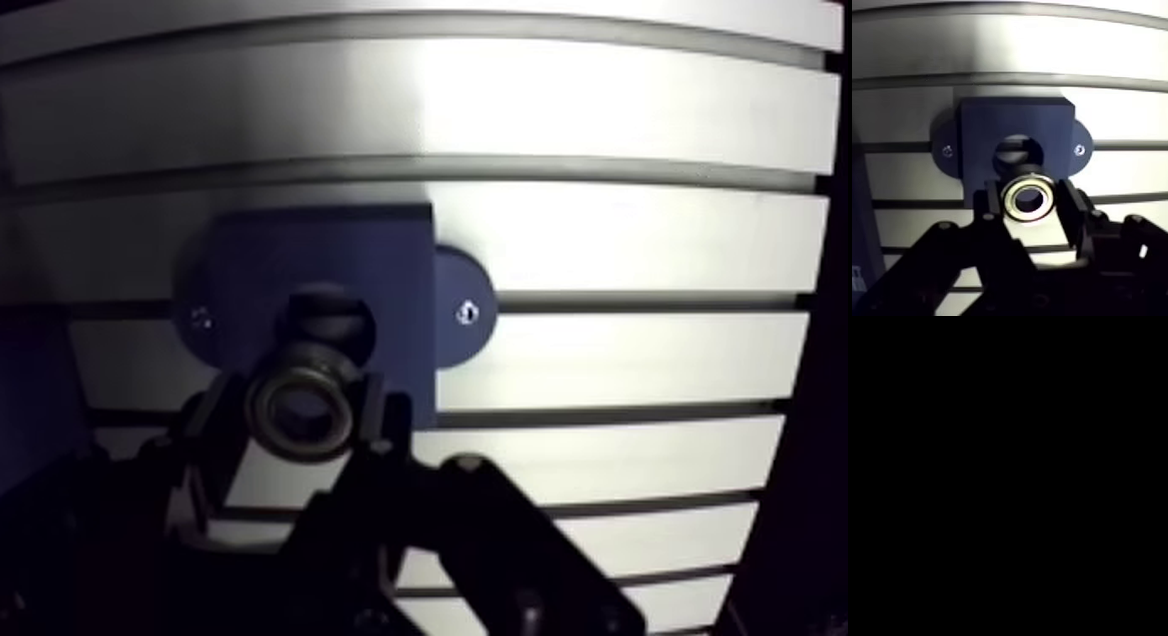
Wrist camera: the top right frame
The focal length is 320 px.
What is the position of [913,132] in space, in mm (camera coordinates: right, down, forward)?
(-70, -18, 227)

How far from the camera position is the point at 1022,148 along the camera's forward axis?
237 mm

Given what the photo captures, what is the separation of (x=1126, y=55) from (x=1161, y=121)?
6.5cm

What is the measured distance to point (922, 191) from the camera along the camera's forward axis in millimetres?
247

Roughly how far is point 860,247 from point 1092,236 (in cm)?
21.8

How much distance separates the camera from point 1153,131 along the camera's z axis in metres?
0.249

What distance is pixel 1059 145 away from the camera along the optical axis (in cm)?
21.6

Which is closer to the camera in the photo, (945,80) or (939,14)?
(939,14)

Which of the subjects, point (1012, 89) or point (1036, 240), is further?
point (1036, 240)

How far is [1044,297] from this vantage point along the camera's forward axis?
0.272 feet

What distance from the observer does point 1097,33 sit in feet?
0.699

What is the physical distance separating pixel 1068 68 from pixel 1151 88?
7.7cm

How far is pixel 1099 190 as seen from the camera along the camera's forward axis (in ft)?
0.869

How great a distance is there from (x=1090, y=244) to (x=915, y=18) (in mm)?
175

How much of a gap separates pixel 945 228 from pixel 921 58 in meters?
0.131

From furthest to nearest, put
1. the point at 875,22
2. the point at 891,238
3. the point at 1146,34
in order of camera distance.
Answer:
the point at 891,238
the point at 1146,34
the point at 875,22

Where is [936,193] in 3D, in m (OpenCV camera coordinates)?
(-0.058, 0.028, 0.249)

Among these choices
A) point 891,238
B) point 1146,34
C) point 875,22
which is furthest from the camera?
point 891,238

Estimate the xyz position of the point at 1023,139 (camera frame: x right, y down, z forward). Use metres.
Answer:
(0.010, -0.014, 0.232)

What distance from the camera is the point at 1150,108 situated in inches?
9.47

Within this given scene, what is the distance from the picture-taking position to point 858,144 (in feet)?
0.743

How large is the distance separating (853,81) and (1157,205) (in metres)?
0.281

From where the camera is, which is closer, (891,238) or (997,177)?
(997,177)
